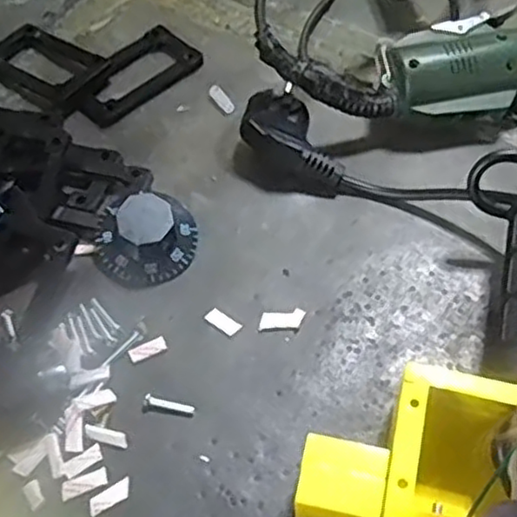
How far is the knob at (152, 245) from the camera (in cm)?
33.5
